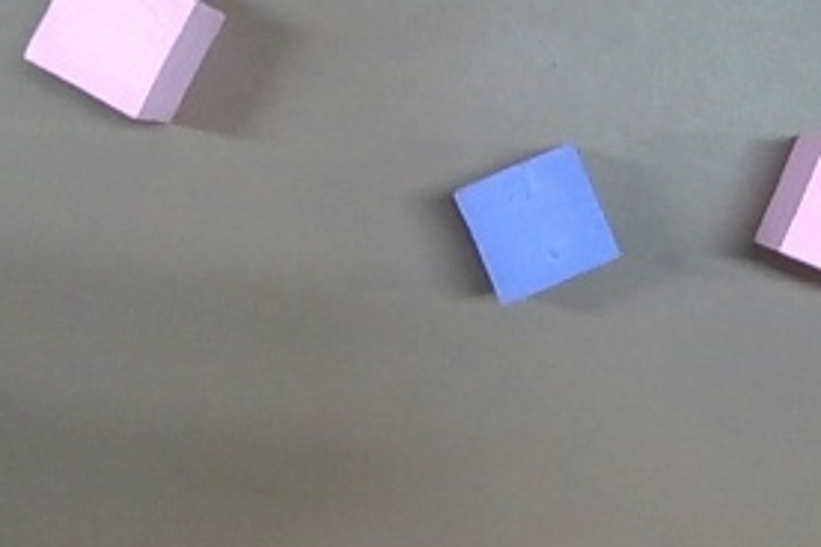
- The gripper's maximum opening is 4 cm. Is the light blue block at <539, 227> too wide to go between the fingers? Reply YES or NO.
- YES.
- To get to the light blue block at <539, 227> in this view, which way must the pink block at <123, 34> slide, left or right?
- Right.
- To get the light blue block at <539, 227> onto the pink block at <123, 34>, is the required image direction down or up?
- Up.
